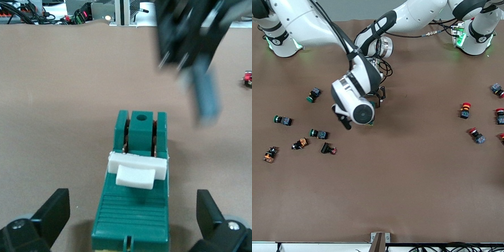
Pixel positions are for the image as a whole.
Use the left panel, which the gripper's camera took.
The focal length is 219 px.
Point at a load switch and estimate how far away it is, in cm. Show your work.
Position in the image: (133, 198)
Endpoints: (104, 180), (168, 180)
Apparent size = 168 - 104 = 64 px
True size ≈ 4.3 cm
Distance from the camera = focal length · true size / apparent size = 219 · 4.3 / 64 = 14.7 cm
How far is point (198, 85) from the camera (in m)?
0.163
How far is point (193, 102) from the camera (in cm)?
29.0
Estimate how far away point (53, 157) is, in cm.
20.4
